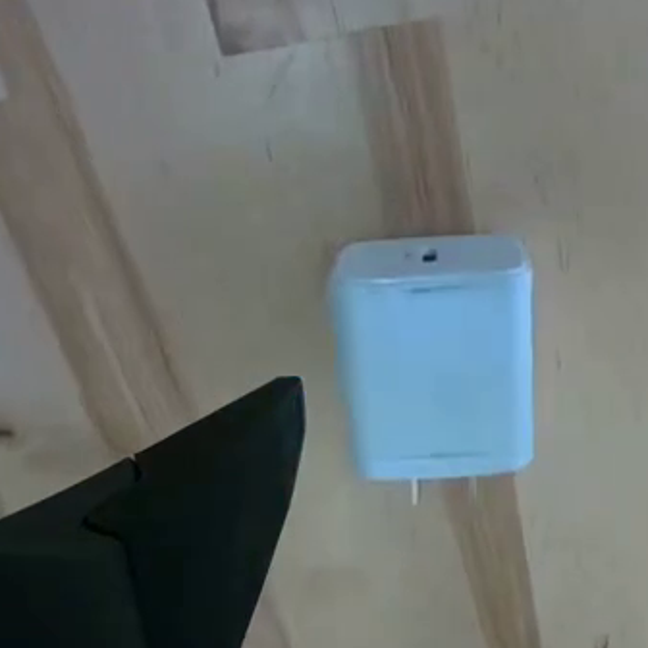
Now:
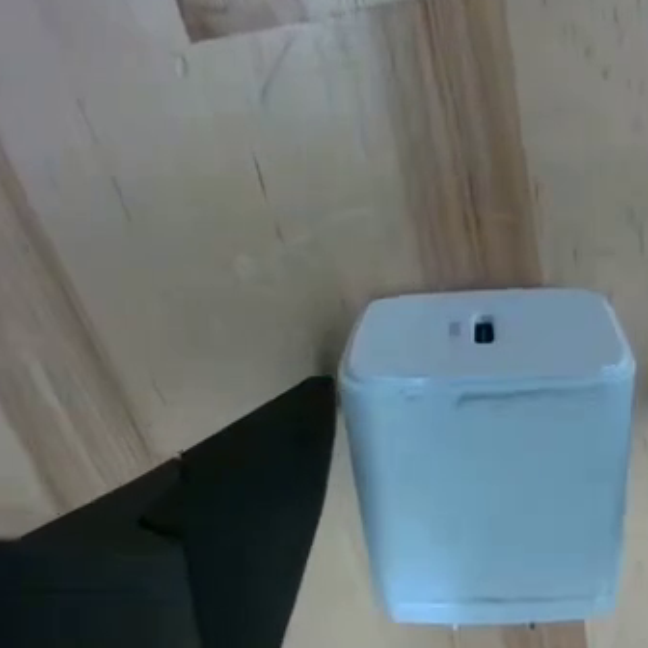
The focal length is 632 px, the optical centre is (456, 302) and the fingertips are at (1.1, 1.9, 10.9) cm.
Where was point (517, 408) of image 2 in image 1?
[450, 299]
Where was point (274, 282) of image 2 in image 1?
[277, 233]
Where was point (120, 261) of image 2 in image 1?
[164, 221]
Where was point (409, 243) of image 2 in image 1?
[376, 203]
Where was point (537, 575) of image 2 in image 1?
[472, 433]
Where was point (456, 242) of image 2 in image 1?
[410, 201]
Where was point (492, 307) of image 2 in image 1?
[436, 245]
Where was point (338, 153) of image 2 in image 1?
[326, 140]
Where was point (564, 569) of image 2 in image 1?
[491, 428]
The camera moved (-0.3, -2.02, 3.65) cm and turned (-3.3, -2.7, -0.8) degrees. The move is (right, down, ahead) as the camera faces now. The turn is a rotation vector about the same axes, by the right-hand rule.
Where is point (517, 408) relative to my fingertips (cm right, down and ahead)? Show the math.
Same point in image 1: (450, 299)
Lens distortion: small
Corrected for the turn = (450, 299) rotated by (3.3, 2.7, 0.8) degrees = (480, 263)
Parallax in y = 263 - 408 = -145 px
Pixels from centre = 263 - 302 = -39 px
Depth = (focal length * move down - pixels from centre * move ahead) / parallax = (632 * (-2.02) - (-39) * 3.65) / (-145) = (-1276.64 - (-142.35)) / (-145) = -1134.29 / (-145) = 7.8 cm
Right of the camera = (x - centre x) * depth / focal length = (517 - 456) * 7.8 / 632 = 0.8 cm
Down from the camera = (y - centre y) * depth / focal length = (408 - 302) * 7.8 / 632 = 1.3 cm
Offset = (right, down, depth) - fingertips = (0.8, 1.3, 7.8) - (1.1, 1.9, 10.9) = (-0.3, -0.6, -3.1) cm
Between the fingers? maybe
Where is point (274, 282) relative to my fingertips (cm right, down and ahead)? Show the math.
Same point in image 1: (277, 233)
Lens distortion: small
Corrected for the turn = (277, 233) rotated by (3.3, 2.7, 0.8) degrees = (309, 195)
Parallax in y = 195 - 282 = -87 px
Pixels from centre = 195 - 302 = -107 px
Depth = (focal length * move down - pixels from centre * move ahead) / parallax = (632 * (-2.02) - (-107) * 3.65) / (-87) = (-1276.64 - (-390.55)) / (-87) = -886.09 / (-87) = 10.2 cm
Right of the camera = (x - centre x) * depth / focal length = (274 - 456) * 10.2 / 632 = -2.9 cm
Down from the camera = (y - centre y) * depth / focal length = (282 - 302) * 10.2 / 632 = -0.3 cm
Offset = (right, down, depth) - fingertips = (-2.9, -0.3, 10.2) - (1.1, 1.9, 10.9) = (-4.0, -2.2, -0.7) cm
Between the fingers? no
